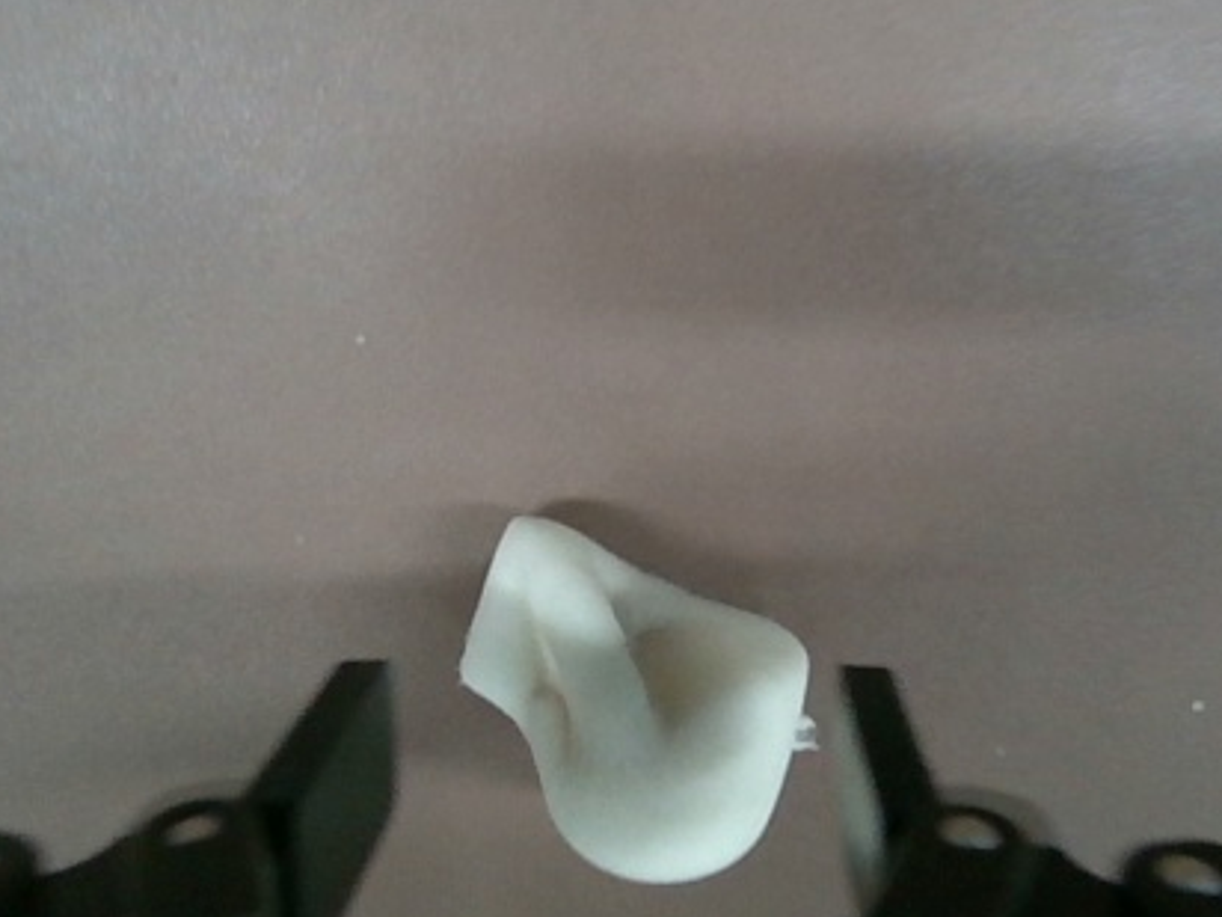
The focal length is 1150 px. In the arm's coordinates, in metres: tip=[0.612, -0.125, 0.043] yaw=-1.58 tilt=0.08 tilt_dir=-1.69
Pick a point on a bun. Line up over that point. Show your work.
Bun: pixel (630, 731)
Where the gripper would land: (608, 712)
Offset right in the image ≈ 0.003 m
Offset up in the image ≈ -0.002 m
Image right, in the arm's axes = (cos(yaw), sin(yaw)) = (cos(-1.58), sin(-1.58)) = (-0.009, -1.000)
Image up, in the arm's axes = (-sin(yaw), cos(yaw)) = (1.000, -0.009)
Move = offset right · image right + offset up · image up = 0.003 · (-0.009, -1.000) + (-0.002) · (1.000, -0.009) = (-0.002, -0.003) m
Goal = tip + move = (0.612, -0.125) + (-0.002, -0.003) = (0.610, -0.128) m
Distance to move = √((-0.002)² + (-0.003)²) = 0.004 m
Lined up already (within 0.02 m)? 0.004 < 0.02, so yes
